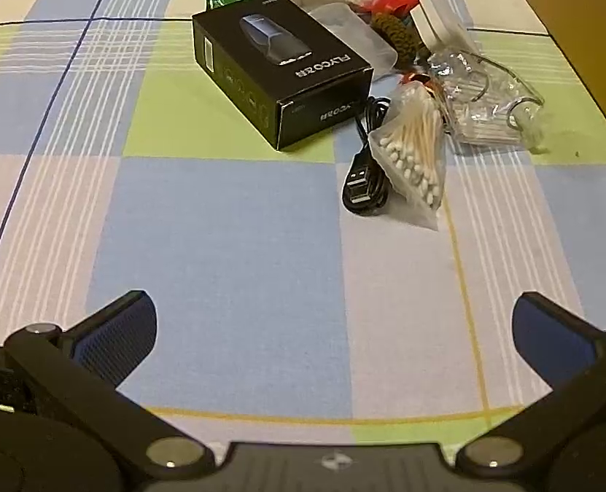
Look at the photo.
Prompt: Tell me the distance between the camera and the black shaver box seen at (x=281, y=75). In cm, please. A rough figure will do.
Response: 35 centimetres.

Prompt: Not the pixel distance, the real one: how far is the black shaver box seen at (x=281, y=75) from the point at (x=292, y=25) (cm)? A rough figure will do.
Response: 6 centimetres.

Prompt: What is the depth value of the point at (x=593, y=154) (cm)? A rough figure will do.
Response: 38 centimetres.

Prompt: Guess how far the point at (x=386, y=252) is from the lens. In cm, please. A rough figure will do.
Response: 33 centimetres.

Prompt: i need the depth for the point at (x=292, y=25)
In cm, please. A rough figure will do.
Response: 38 centimetres.

